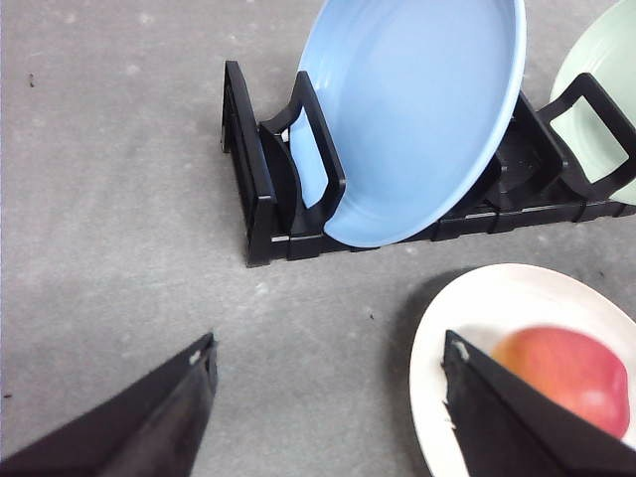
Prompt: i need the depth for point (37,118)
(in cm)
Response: About 34.9 centimeters.

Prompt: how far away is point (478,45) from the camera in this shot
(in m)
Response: About 0.252 meters.

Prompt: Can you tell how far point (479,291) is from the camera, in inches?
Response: About 13.3 inches.

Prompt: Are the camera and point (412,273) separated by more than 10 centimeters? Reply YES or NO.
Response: YES.

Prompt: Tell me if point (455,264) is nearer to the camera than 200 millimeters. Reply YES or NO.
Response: NO.

